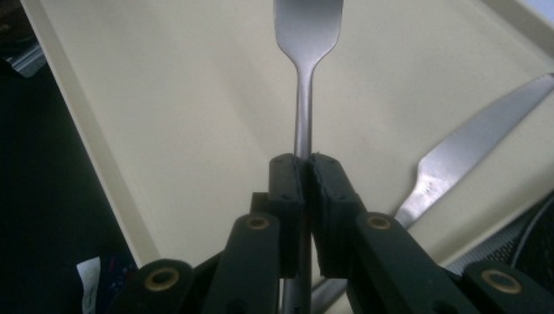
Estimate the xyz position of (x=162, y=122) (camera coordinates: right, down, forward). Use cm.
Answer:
(-7.9, -2.4, 19.7)

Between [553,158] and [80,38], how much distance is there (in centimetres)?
32.7

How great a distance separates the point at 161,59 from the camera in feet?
0.685

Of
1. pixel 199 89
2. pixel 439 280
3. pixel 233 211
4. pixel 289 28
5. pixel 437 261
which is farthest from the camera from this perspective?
pixel 199 89

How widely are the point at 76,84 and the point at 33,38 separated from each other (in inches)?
2.67

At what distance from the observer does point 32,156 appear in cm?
21.1

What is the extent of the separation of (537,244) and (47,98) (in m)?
0.320

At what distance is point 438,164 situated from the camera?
15.7 cm

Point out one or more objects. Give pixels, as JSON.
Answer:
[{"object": "fork handle", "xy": [303, 110]}]

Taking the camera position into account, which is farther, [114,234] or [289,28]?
[114,234]

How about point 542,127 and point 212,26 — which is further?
point 212,26

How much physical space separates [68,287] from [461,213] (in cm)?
24.3

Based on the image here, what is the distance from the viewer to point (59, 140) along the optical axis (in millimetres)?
210

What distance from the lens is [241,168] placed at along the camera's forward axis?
180 mm

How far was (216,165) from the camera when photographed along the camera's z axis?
184mm

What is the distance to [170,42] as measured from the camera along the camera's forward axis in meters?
0.210

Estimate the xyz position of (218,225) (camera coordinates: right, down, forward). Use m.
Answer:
(-0.036, 0.042, 0.175)

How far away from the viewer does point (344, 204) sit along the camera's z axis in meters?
0.074
